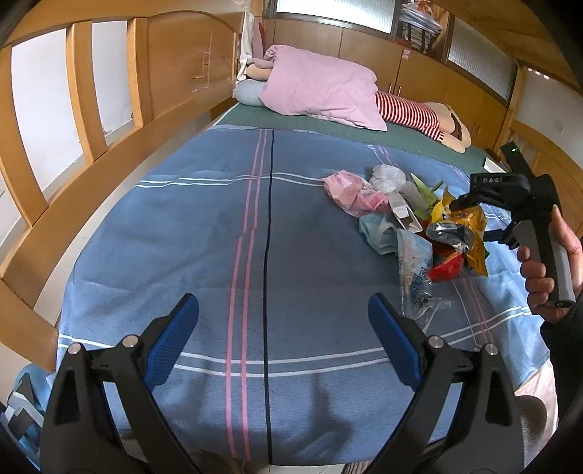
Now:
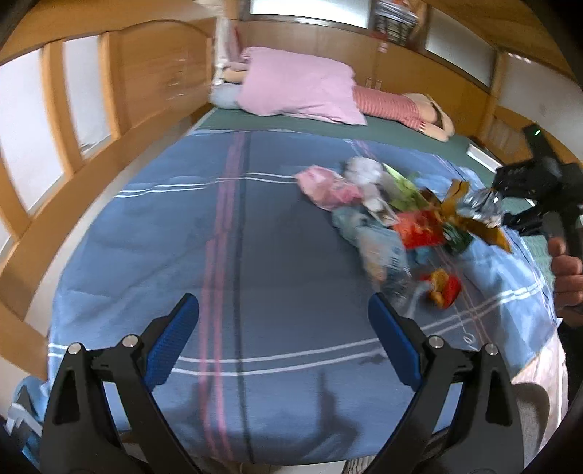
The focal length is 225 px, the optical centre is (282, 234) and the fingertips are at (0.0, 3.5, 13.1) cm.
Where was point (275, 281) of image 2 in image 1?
[302, 283]
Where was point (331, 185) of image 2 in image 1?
[358, 190]
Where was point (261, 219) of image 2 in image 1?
[288, 220]
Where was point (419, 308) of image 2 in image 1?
[436, 318]
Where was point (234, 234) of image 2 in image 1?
[260, 233]
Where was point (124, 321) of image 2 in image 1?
[141, 317]
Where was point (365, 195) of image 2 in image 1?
[391, 203]
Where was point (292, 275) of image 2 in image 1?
[319, 278]
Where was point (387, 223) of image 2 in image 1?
[412, 231]
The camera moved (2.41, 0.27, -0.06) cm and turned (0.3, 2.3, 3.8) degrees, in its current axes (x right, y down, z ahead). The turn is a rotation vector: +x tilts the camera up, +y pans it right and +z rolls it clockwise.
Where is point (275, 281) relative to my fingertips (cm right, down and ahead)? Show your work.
Match in image 1: (302, 283)
Lens distortion: small
With the camera's turn undone = (302, 283) rotated by (-0.3, -2.3, -3.8) degrees = (296, 283)
Disparity in x = 296 - 275 = 21 px
Pixels from centre = 296 - 282 = 14 px
Depth = (focal length · move right - pixels from centre · move ahead) / disparity = (225 · 2.41 - 14 · (-0.06)) / 21 = (542.25 - (-0.84)) / 21 = 543.09 / 21 = 25.9 cm
Right of the camera = (x - centre x) · depth / focal length = (275 - 282) · 25.9 / 225 = -0.8 cm
Down from the camera = (y - centre y) · depth / focal length = (281 - 234) · 25.9 / 225 = 5.4 cm
From the fingertips = (right, down, depth) - fingertips = (-0.8, 5.4, 25.9) - (0.0, 3.5, 13.1) = (-0.8, 1.9, 12.8) cm
Between the fingers? no
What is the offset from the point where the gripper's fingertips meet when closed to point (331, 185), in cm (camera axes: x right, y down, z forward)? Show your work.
Match in image 1: (358, 190)
Lens distortion: too large to triangulate
Estimated depth ≈ 33.2 cm
Right of the camera ≈ 7.4 cm
Down from the camera ≈ -7.5 cm
From the fingertips = (right, down, depth) - fingertips = (7.4, -7.5, 33.2) - (0.0, 3.5, 13.1) = (7.4, -11.0, 20.1) cm
Between the fingers? no
